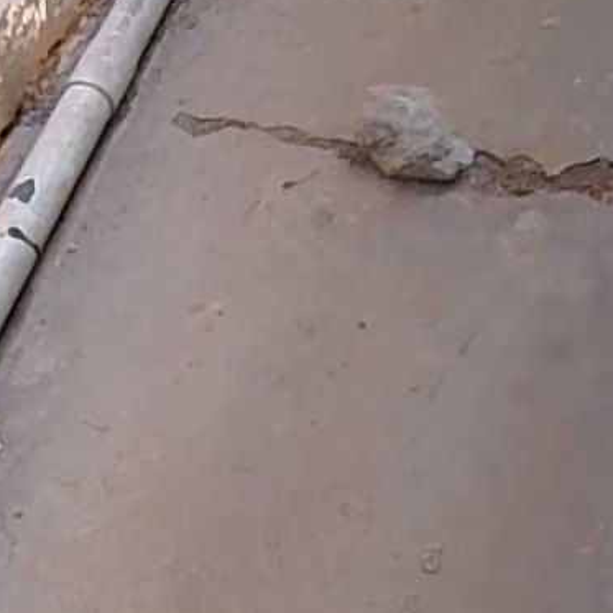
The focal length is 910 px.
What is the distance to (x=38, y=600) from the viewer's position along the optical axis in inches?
24.68

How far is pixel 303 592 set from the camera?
62.5 cm

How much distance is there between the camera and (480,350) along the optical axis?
2.419ft

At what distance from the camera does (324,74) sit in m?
1.008

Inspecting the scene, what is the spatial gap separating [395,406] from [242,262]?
0.635ft

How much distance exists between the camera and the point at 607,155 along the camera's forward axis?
86.5 centimetres

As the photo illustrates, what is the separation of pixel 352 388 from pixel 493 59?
0.446 metres

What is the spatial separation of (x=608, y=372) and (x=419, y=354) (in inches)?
5.84

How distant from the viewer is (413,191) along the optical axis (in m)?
0.846

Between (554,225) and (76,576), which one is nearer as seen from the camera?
(76,576)

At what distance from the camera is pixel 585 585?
0.612 meters

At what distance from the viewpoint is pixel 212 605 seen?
62.1cm

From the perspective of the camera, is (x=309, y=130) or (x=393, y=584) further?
(x=309, y=130)

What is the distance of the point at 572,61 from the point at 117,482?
666 millimetres

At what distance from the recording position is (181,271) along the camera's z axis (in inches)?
31.71

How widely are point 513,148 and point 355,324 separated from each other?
0.256 metres

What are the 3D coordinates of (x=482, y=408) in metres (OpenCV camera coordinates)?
(0.137, 0.079, 0.711)

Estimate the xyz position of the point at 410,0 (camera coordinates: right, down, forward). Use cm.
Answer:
(11.8, -34.7, 105.8)

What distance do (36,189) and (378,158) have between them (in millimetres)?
307

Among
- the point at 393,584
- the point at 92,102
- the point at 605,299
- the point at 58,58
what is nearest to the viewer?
the point at 393,584

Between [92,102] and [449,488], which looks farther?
[92,102]

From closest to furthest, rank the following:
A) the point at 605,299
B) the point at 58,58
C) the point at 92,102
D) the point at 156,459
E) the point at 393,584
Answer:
the point at 393,584 < the point at 156,459 < the point at 605,299 < the point at 92,102 < the point at 58,58

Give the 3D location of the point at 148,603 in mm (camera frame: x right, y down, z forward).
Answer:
(-109, 205, 623)
